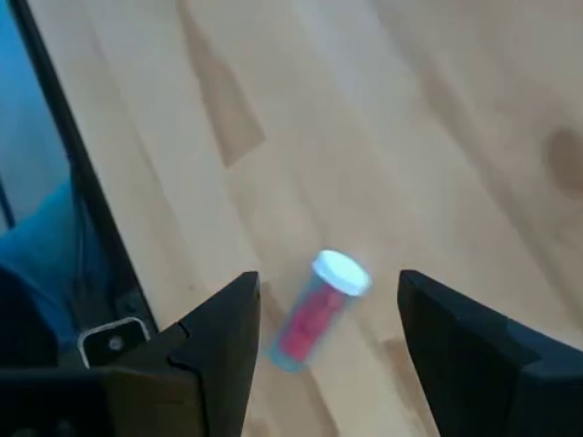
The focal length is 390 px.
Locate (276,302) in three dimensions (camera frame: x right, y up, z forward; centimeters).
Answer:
(-0.8, -4.8, 22.5)

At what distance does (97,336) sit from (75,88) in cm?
18.6

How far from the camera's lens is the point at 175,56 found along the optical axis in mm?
253

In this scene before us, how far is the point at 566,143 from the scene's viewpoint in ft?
0.53

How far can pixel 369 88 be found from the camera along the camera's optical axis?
0.20 metres

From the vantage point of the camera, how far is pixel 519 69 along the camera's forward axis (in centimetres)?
16.7

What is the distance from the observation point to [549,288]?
0.541ft

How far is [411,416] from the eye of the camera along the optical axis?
0.19m

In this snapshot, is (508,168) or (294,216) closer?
(508,168)

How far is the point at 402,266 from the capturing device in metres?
0.19

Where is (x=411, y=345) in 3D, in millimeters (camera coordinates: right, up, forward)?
(30, -31, 97)

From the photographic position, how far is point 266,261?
0.23 meters

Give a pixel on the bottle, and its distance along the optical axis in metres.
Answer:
[315, 312], 0.197 metres

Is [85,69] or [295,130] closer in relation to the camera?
[295,130]

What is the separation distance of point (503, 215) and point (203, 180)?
0.17 m

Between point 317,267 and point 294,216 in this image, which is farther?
point 294,216

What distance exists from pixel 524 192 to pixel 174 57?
0.710ft
